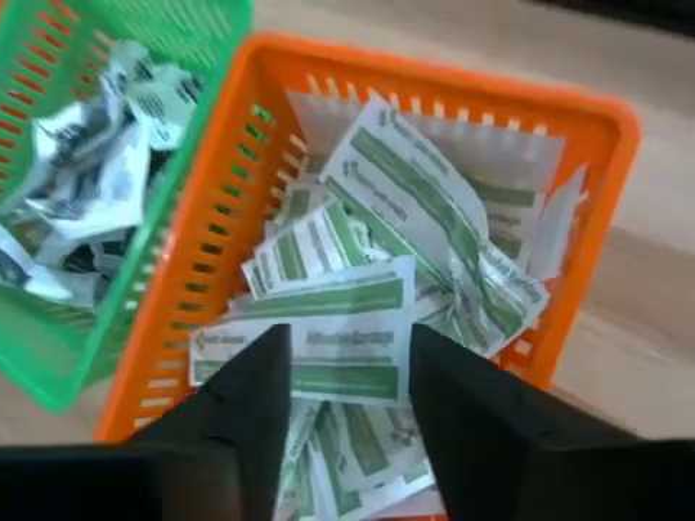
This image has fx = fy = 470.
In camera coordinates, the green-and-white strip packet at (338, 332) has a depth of 123mm.
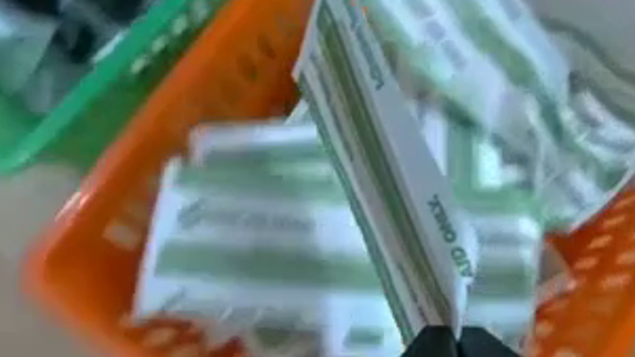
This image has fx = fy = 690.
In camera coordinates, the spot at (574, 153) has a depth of 159mm.
